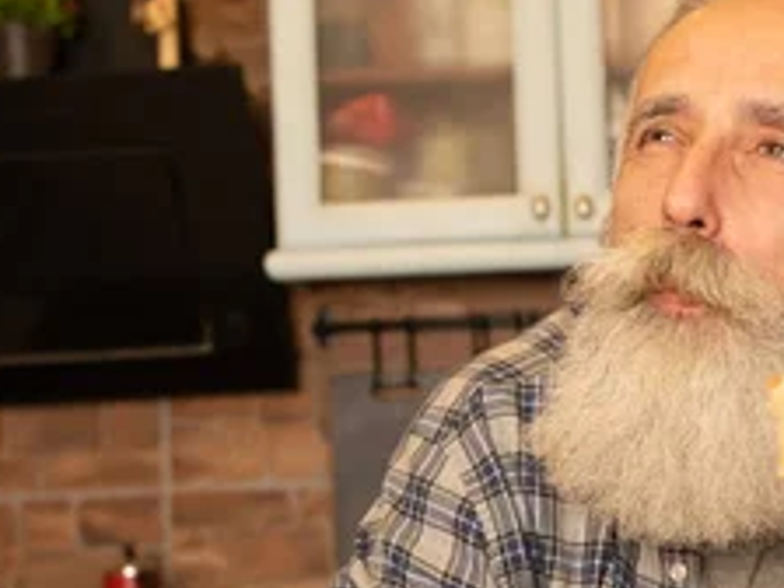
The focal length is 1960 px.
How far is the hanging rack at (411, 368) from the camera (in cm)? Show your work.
Edge pixels: (311, 321), (539, 319)
Physical size ≈ 39.2 cm
Apparent size = √((539 − 311)² + (321 − 319)²) = 228 px
Distance from the camera = focal length × physical size ÷ apparent size = 1960 × 39.2 ÷ 228 = 337.0 cm
